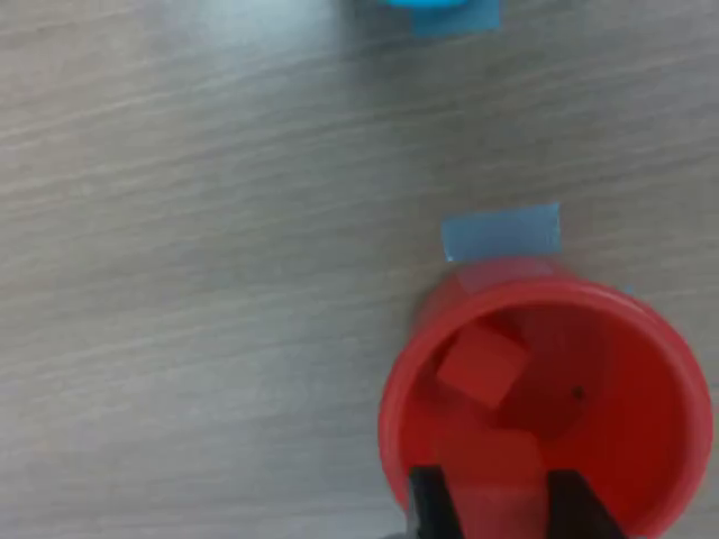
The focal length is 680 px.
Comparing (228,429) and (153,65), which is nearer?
(153,65)

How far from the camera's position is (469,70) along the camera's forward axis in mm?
249

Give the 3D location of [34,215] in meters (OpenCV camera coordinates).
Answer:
(-0.129, -0.023, 0.276)

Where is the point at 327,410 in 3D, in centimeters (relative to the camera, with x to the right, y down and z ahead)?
(-1.3, 5.8, 28.6)

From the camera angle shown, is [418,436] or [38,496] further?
[38,496]

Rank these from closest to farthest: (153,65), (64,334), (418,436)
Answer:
(418,436) → (153,65) → (64,334)

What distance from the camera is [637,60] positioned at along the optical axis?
0.24m

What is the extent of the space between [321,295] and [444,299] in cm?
5.9

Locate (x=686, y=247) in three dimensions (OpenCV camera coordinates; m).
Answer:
(0.122, -0.009, 0.258)

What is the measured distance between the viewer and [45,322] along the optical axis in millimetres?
287

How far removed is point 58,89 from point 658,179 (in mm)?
226

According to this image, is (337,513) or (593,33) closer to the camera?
(593,33)

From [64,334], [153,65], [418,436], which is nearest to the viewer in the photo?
[418,436]

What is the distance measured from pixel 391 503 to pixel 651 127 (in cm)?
18.1

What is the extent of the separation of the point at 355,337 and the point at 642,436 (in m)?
0.11

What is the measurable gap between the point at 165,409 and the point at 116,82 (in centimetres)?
13.3

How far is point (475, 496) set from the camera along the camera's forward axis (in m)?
0.14

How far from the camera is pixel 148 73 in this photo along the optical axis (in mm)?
259

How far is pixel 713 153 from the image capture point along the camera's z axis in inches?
9.81

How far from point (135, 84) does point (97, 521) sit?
0.19 meters

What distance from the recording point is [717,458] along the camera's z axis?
27.6cm

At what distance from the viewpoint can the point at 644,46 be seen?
24.3 centimetres

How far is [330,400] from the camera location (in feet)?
0.93
